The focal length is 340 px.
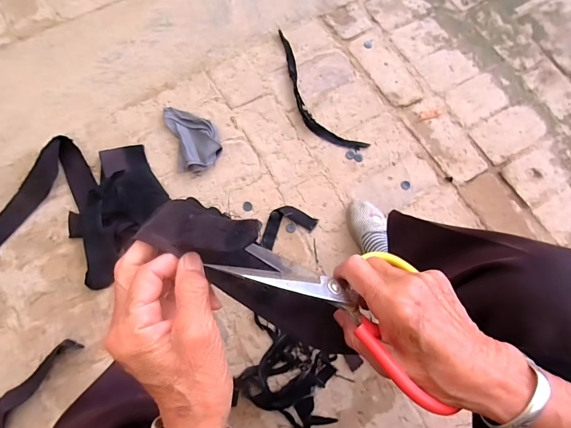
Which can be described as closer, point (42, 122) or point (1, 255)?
point (1, 255)

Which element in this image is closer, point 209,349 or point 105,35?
point 209,349

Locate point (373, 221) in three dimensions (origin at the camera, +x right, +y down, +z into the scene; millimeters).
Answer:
(188, 17, 727)

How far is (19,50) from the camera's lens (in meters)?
0.874

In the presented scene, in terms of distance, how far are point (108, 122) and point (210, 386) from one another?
0.799 meters

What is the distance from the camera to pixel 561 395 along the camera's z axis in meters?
0.233

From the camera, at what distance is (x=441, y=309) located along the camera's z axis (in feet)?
0.802

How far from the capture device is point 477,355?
235mm

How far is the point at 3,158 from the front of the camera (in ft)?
2.605

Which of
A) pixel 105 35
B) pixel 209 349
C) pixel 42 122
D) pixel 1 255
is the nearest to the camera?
pixel 209 349

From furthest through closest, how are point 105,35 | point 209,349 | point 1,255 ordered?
1. point 105,35
2. point 1,255
3. point 209,349

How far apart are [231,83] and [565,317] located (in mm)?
808

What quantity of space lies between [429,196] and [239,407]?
24.27 inches

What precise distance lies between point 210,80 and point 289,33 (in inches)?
9.93

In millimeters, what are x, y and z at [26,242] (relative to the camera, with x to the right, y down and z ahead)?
(-567, 62, 745)

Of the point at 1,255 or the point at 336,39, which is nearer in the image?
the point at 1,255

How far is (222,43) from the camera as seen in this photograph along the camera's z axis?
0.902 m

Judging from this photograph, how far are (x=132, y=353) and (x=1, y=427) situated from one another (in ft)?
2.286

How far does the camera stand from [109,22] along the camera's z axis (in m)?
0.912

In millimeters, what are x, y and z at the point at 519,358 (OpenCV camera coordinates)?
(169, 105, 246)

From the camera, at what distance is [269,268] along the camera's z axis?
9.63 inches

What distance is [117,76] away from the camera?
2.846ft

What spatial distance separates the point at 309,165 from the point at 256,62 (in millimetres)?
322
